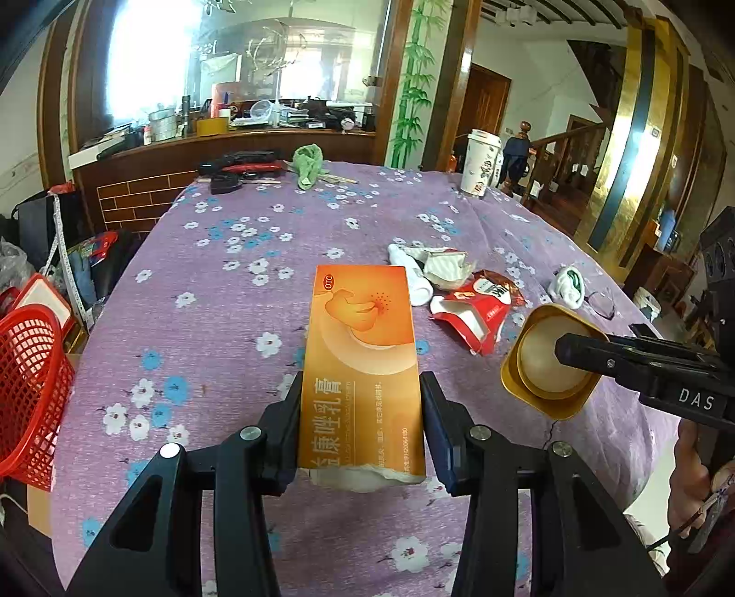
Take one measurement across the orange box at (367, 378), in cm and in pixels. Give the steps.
True size ≈ 4.4 cm
Edge pixels: (304, 378), (418, 378)
Apparent size = 418 - 304 = 114 px
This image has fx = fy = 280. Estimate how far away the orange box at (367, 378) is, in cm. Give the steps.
Depth = focal length * true size / apparent size = 280 * 4.4 / 114 = 10.8 cm
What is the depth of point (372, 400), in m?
0.10
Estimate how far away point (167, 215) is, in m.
0.39
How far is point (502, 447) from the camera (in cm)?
6.9
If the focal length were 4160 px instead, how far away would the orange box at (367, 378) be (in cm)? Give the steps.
Depth = focal length * true size / apparent size = 4160 * 4.4 / 114 = 160.6 cm
